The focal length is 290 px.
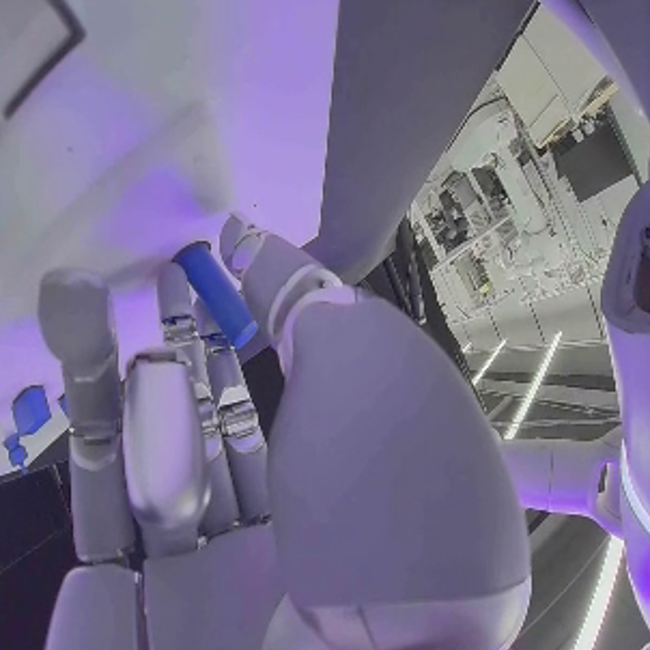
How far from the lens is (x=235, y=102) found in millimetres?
82

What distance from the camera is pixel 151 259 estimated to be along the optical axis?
0.367ft

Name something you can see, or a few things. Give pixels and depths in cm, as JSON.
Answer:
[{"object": "small blue peg", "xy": [212, 291], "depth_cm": 11.9}]

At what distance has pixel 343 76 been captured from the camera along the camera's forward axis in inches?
4.06

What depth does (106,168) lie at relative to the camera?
6.4cm

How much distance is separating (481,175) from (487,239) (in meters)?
0.664

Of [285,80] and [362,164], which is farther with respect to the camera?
[362,164]

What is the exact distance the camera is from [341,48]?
90 mm

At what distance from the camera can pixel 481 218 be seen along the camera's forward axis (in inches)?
131.97

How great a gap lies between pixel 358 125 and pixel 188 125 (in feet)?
0.313

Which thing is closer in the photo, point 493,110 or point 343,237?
point 343,237

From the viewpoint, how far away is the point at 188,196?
3.96 inches

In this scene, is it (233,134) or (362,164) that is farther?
(362,164)

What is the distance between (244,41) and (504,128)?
8.528 feet

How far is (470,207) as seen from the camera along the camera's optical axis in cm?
340.6

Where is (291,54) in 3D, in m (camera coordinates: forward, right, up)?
(0.080, -0.009, 0.071)

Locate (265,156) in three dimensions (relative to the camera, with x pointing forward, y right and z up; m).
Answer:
(0.116, -0.024, 0.059)
